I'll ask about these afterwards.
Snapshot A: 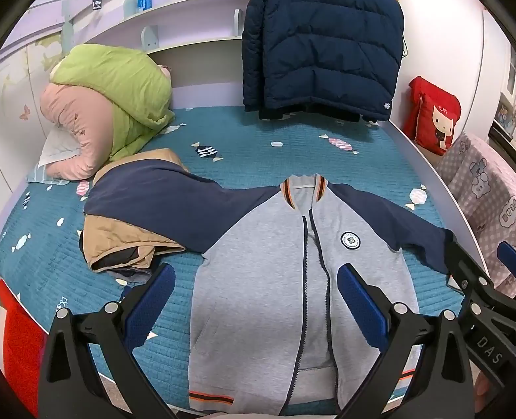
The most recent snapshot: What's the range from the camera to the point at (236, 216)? About 47.0cm.
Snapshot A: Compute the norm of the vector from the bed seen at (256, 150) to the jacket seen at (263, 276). About 45.4cm.
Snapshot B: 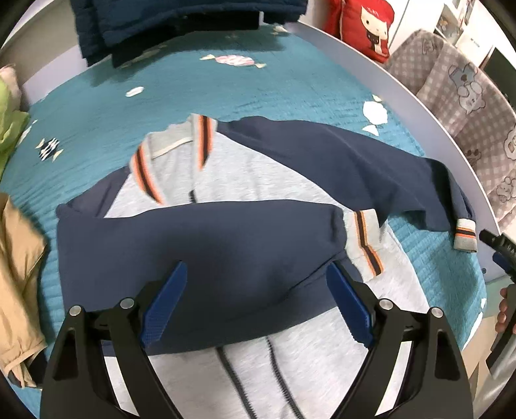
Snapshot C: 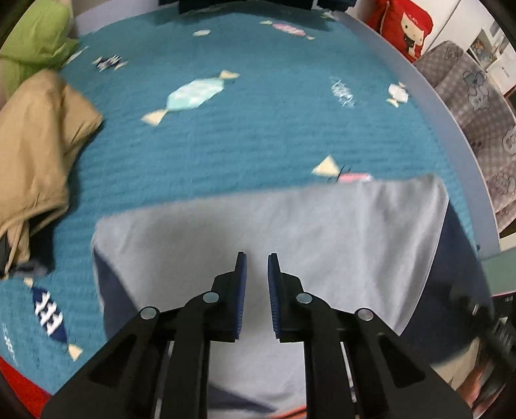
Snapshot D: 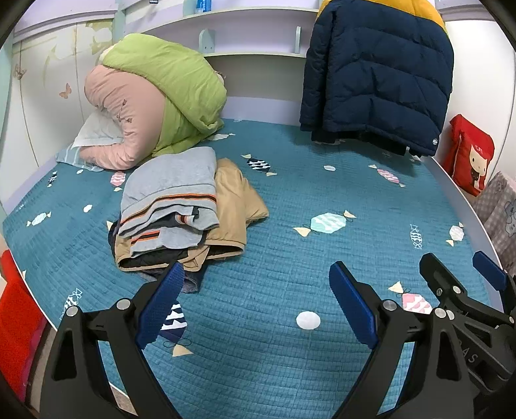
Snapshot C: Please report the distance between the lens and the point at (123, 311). About 17.2cm.
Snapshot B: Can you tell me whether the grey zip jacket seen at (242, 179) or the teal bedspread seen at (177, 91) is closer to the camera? The grey zip jacket.
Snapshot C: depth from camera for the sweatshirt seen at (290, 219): About 23.9cm.
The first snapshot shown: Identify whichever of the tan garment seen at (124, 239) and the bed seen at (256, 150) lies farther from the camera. The bed.
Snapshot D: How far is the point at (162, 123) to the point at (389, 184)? About 84.9cm.
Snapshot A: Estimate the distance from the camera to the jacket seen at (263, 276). About 37.5cm.
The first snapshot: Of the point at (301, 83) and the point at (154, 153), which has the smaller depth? The point at (154, 153).
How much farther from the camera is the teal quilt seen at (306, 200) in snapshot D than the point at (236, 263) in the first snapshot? 16.2cm.
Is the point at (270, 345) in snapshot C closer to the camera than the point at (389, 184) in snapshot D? Yep.
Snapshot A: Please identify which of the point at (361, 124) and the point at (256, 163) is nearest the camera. The point at (256, 163).
